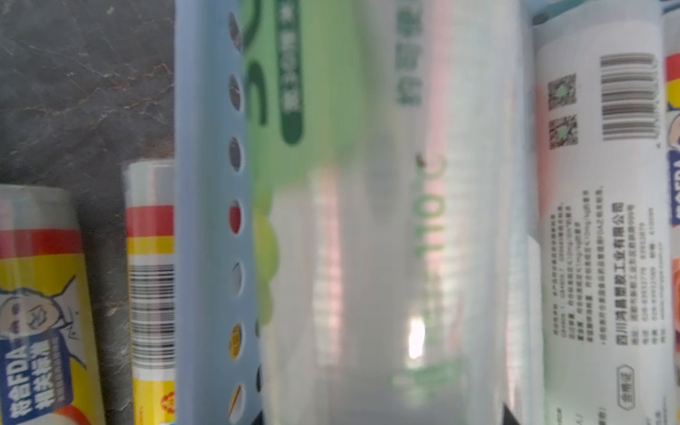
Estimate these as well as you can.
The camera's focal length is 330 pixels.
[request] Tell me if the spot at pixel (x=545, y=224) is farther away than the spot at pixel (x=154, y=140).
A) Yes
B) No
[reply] B
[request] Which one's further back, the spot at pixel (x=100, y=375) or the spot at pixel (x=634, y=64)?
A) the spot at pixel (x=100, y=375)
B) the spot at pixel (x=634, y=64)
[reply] A
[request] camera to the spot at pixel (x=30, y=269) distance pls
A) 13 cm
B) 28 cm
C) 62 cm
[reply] A
